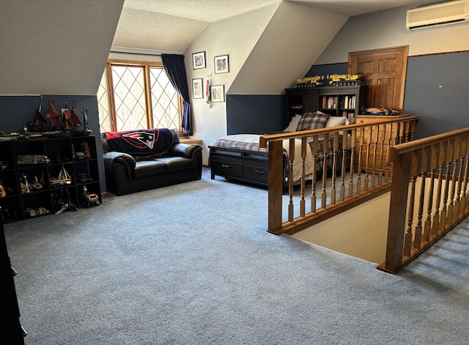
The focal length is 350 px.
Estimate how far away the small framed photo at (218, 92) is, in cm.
621.9
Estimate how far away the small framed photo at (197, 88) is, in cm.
656.6
